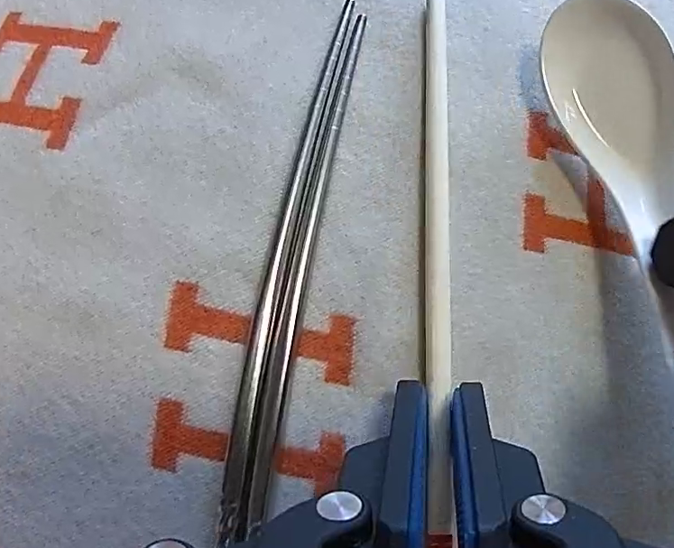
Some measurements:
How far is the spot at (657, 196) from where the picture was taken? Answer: The depth is 5.4in.
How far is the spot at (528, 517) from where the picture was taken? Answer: The depth is 2.8in.
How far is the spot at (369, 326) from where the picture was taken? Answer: The depth is 5.3in.
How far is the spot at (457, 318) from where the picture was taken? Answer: The depth is 5.4in.
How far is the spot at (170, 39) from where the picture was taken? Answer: The depth is 5.9in.
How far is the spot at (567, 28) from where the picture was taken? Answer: The depth is 5.9in.
